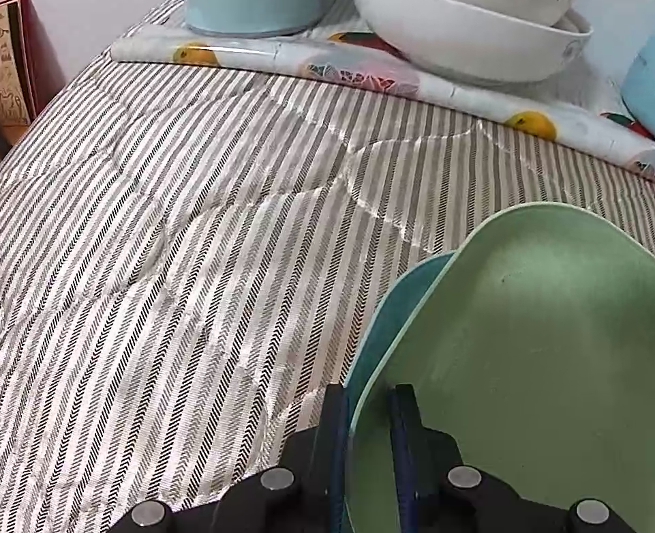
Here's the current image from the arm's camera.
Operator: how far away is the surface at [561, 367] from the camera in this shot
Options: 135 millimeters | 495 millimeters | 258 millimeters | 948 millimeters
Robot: 135 millimeters
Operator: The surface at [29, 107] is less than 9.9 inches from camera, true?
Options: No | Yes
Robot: No
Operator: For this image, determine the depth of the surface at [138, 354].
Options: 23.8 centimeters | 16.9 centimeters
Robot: 16.9 centimeters
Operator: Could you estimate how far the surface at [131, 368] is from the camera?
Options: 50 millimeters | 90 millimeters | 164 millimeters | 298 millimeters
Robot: 164 millimeters
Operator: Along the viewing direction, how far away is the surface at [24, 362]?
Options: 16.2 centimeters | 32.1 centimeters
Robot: 16.2 centimeters
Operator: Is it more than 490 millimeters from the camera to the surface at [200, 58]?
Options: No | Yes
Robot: No
